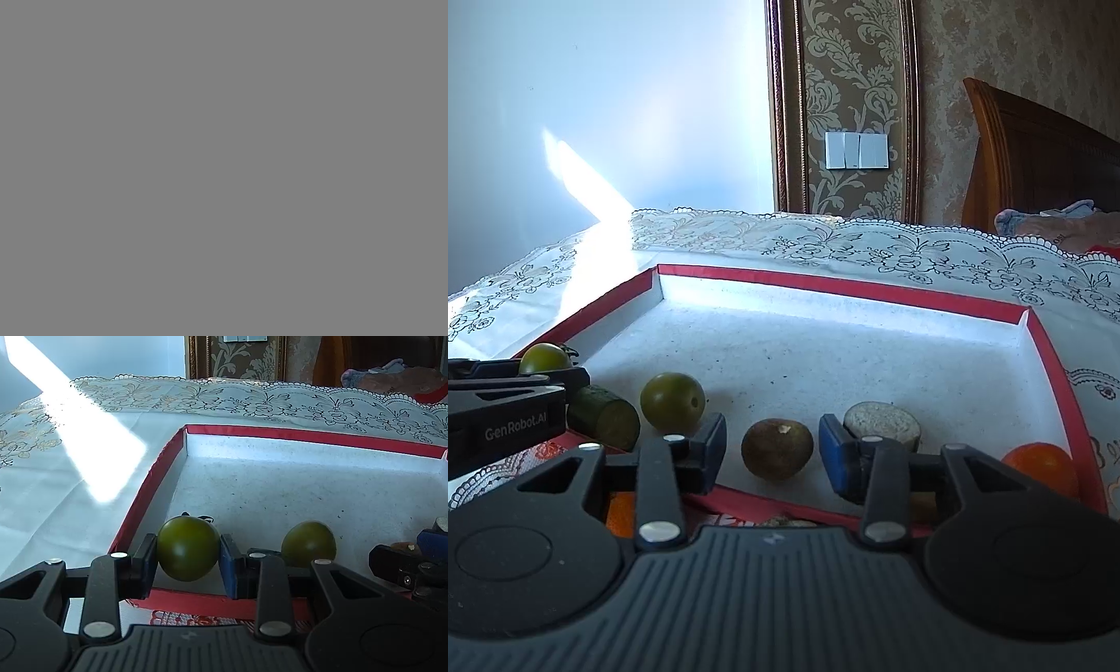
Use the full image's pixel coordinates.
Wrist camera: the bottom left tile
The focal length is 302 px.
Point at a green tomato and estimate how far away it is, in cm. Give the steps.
Position in the image: (188, 548)
Edges: (188, 582), (190, 515)
Size in pixels = sqrt((190 - 188)^2 + (582 - 515)^2) = 67 px
Physical size: about 3.2 cm
Depth = focal length * physical size / size in pixels = 302 * 3.2 / 67 = 14.4 cm
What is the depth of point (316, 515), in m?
0.224
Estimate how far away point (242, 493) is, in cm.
25.4
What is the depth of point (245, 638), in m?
0.057
